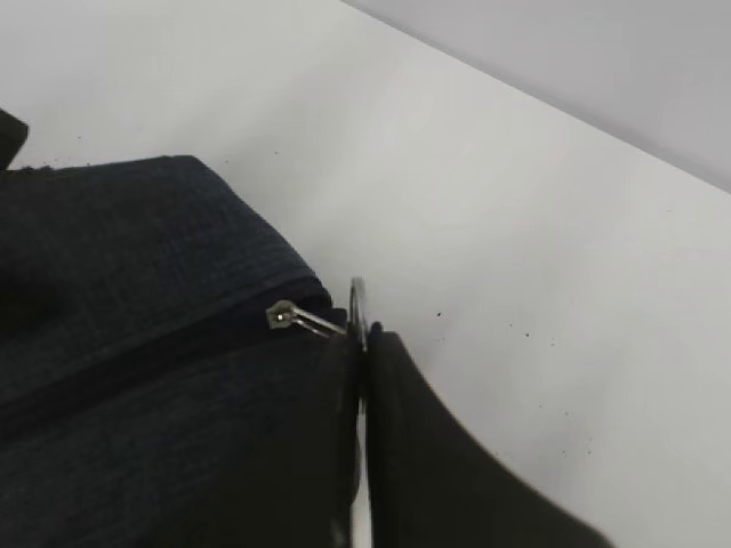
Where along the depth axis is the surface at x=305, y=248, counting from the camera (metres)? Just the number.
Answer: 0.352
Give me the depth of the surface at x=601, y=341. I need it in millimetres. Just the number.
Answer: 324
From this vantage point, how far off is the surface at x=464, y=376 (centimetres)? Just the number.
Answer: 31.0
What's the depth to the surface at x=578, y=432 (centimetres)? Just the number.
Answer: 29.7
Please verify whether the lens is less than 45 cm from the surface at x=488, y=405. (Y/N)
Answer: Y
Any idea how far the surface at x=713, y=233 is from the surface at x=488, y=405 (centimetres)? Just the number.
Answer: 19.8
